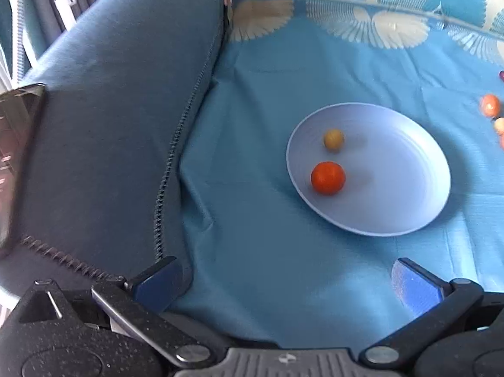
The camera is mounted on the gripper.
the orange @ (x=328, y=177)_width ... 1.5 inches
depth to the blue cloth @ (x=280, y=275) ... 11.9 inches
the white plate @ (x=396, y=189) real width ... 7.7 inches
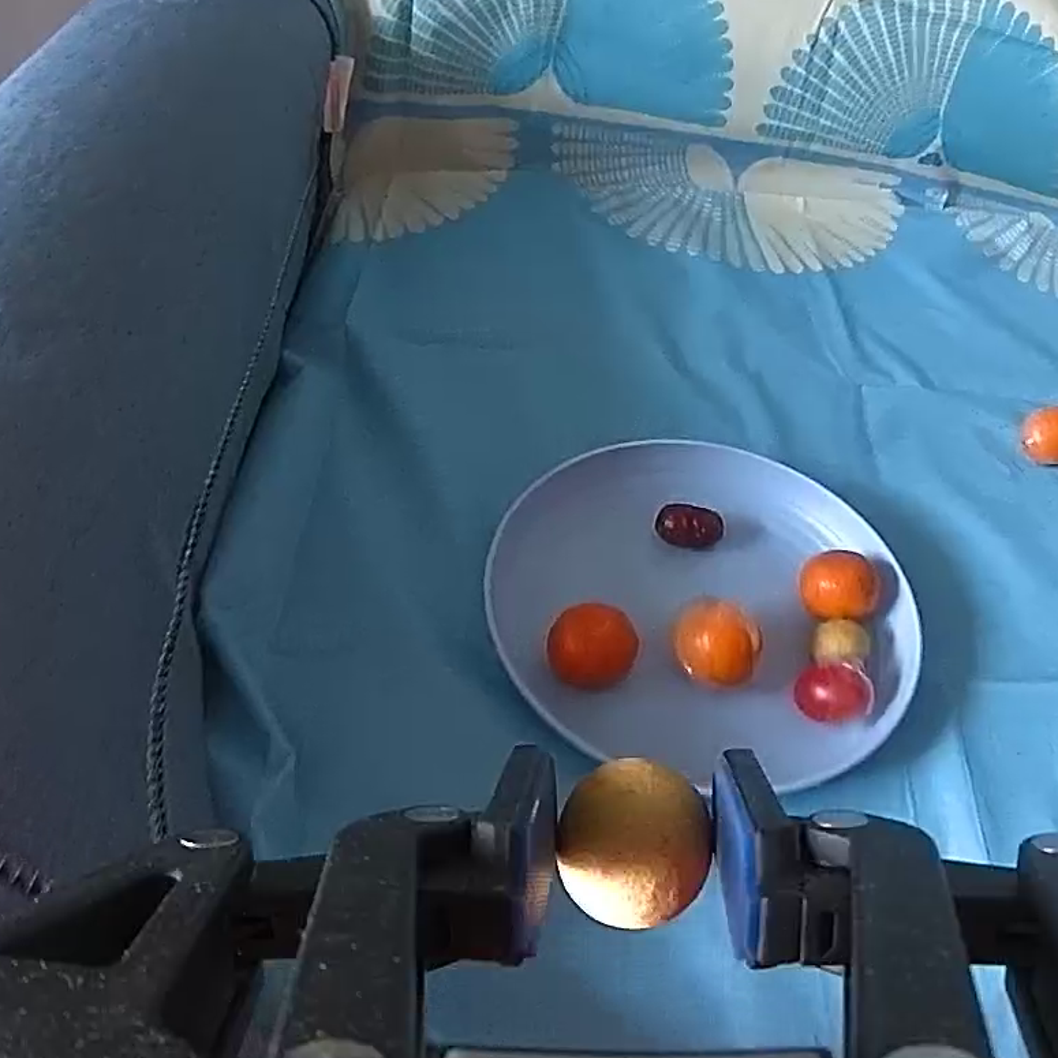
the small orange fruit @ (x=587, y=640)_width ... 1.4 inches
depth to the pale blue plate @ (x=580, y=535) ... 18.7 inches
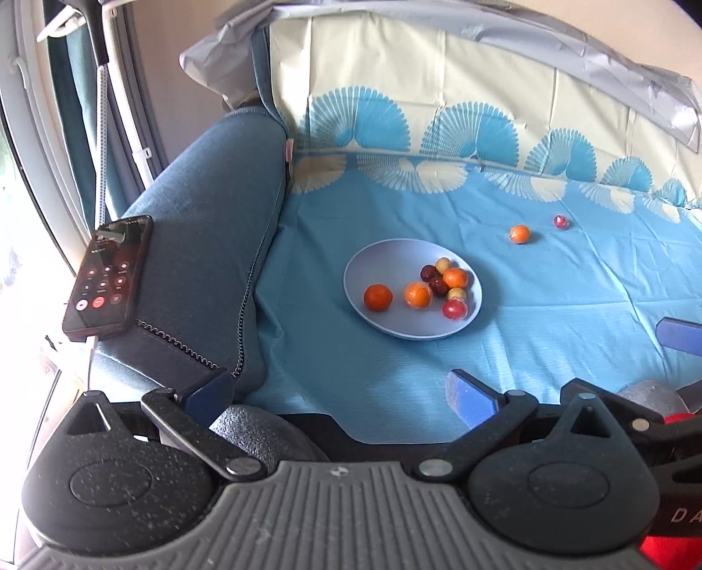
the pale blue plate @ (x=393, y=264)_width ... 7.8 inches
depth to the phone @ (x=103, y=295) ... 9.2 inches
